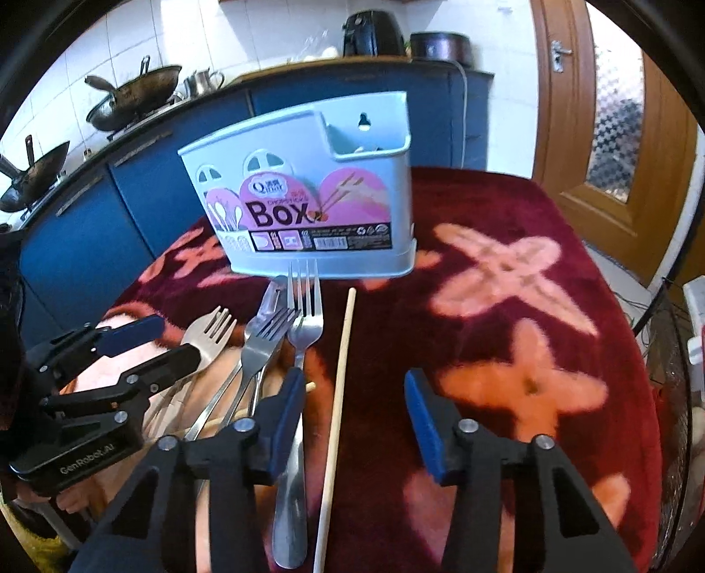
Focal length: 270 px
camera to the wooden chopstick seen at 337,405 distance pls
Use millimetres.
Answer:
139 millimetres from the camera.
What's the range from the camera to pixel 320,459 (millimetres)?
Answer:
It's roughly 123 millimetres from the lens.
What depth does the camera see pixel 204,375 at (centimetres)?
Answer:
16.7 centimetres, roughly.
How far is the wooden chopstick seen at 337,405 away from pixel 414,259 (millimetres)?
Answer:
Best guess: 144 millimetres.
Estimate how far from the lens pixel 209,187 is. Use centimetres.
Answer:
19.2 centimetres or so.
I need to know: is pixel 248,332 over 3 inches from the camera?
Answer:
yes
